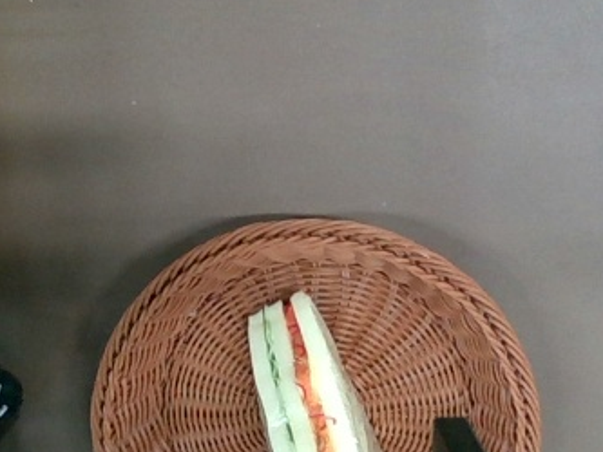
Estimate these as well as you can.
I'm wondering how far the spot at pixel column 80, row 28 is from the basket @ column 460, row 329. Answer: Looks like 32.3 cm.
depth from camera for the basket @ column 460, row 329 Answer: I'd say 46.7 cm.
camera to the spot at pixel column 234, row 384 distance pls Answer: 49.9 cm from the camera.
From this vantage point, how far off is the spot at pixel column 80, row 28? Answer: Looks like 46.4 cm.
What's the depth to the spot at pixel column 569, row 364? Answer: Approximately 49.8 cm.
